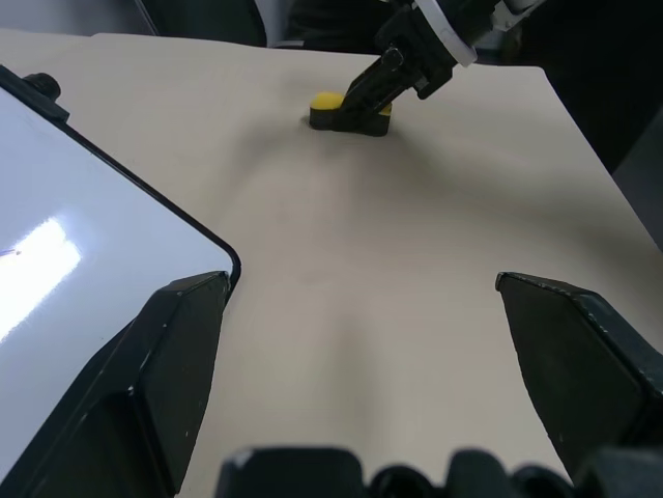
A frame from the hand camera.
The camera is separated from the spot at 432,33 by 0.271 meters.
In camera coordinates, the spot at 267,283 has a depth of 0.217 meters.
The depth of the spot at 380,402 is 0.174 meters.
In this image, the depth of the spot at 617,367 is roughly 0.062 meters.
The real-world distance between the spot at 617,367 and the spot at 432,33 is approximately 0.266 meters.
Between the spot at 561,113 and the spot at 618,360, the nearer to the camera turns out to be the spot at 618,360.
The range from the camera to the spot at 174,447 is 0.067 meters.
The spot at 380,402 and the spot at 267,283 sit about 0.084 meters from each other.
